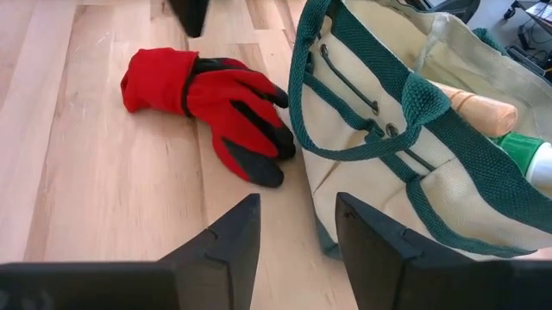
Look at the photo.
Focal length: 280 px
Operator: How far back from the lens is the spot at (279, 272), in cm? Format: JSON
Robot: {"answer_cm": 23.1}
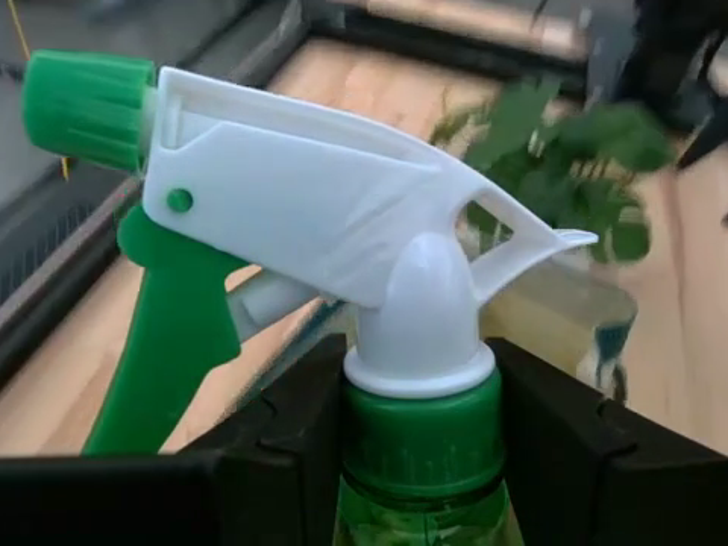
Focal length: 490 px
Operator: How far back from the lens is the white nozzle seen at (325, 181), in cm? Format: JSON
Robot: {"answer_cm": 8.2}
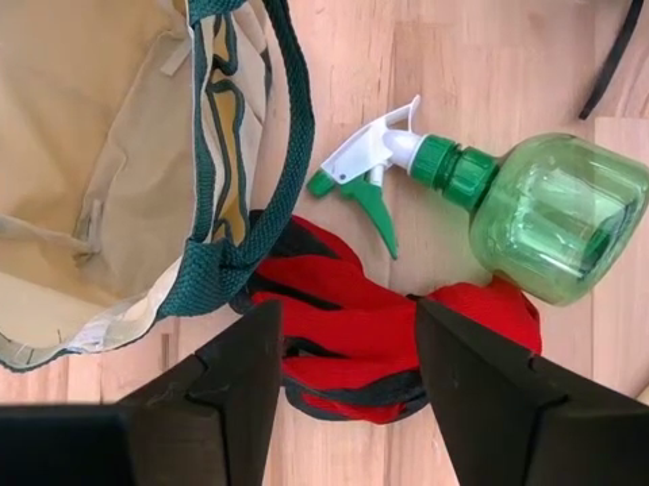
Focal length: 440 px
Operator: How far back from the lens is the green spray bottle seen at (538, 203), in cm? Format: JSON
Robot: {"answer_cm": 23.0}
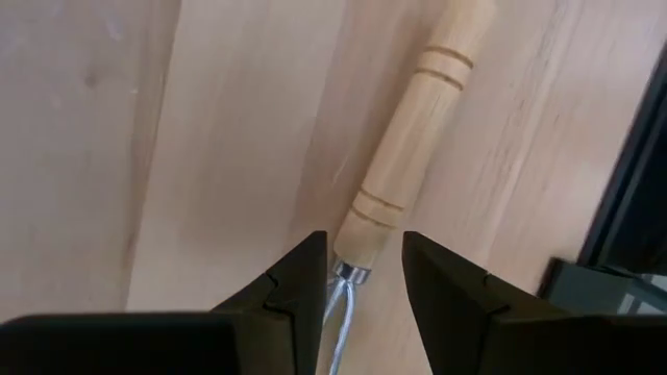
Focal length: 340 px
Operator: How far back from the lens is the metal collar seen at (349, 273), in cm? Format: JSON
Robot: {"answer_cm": 11.9}
